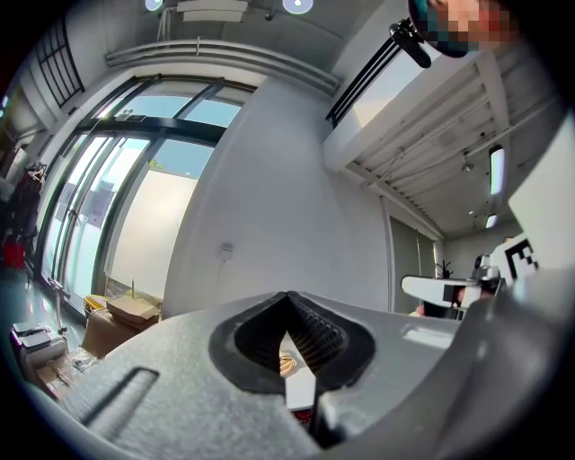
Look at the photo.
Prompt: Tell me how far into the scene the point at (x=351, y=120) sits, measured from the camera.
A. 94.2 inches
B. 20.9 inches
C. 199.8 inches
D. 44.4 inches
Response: D

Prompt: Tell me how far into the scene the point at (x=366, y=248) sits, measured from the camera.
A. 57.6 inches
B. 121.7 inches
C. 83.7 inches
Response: A

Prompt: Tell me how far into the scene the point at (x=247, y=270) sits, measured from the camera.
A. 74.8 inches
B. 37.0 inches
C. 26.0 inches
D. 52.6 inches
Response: B

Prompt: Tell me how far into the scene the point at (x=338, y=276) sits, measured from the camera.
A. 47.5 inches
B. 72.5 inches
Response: A

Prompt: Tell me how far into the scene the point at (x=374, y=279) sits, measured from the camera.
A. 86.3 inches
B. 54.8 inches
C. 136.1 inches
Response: B

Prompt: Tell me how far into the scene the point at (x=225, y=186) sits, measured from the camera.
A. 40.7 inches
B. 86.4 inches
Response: A

